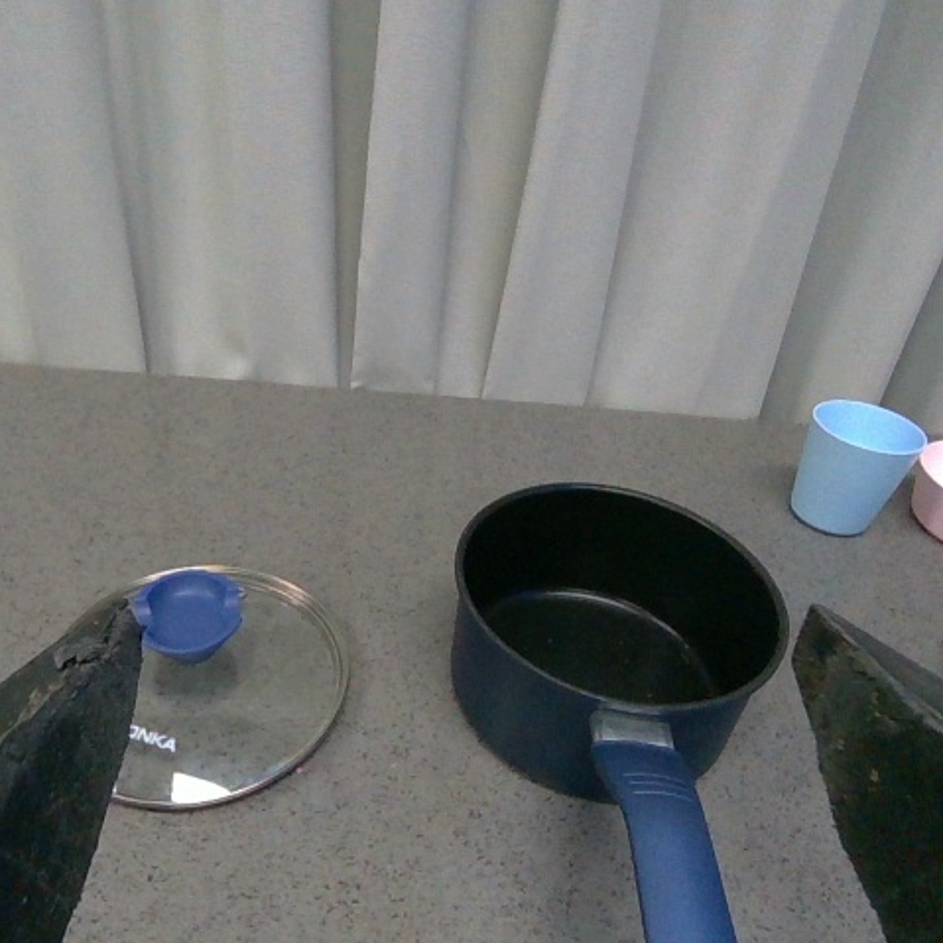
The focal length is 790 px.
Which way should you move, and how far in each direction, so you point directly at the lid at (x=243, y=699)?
Left by 3 in and down by 10 in.

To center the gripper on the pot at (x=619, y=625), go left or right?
Right.

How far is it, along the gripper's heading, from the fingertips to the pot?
About 12 in.

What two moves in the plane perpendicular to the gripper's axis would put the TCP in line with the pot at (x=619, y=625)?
Right by 5 in and down by 10 in.

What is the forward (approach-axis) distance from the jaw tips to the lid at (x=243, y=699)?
About 9 in.

